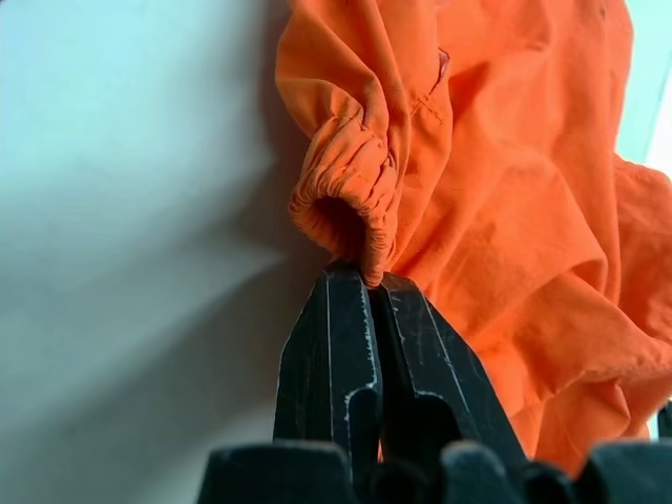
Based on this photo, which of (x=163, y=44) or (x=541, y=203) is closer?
(x=163, y=44)

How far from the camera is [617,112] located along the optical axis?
0.175m

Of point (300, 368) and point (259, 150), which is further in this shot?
point (259, 150)

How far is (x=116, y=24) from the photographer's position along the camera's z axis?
0.268 ft

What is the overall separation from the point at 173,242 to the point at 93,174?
0.020 m

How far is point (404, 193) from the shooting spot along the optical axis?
0.326 ft

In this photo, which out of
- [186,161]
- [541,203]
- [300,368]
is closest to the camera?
[300,368]

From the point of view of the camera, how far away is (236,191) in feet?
0.314

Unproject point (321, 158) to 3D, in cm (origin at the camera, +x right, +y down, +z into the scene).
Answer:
(-0.2, -1.6, 7.4)

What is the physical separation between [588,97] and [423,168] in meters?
0.105

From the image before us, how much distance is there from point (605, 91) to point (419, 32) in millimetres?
112

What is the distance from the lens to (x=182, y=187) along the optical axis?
0.294 ft

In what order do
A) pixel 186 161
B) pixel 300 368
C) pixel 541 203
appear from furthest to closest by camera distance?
1. pixel 541 203
2. pixel 186 161
3. pixel 300 368

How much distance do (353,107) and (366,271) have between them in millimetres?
32

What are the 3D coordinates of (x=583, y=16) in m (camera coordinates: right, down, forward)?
(0.098, -0.091, 0.161)

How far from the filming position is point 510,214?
0.415ft

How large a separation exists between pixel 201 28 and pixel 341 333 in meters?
0.074

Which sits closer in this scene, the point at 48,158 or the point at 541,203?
the point at 48,158

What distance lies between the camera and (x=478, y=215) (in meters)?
0.119

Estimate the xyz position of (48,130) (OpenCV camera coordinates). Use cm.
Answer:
(-5.3, -2.2, 7.7)

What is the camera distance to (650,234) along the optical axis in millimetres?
183

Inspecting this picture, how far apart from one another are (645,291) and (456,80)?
138 millimetres

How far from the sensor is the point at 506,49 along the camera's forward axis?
5.24 inches
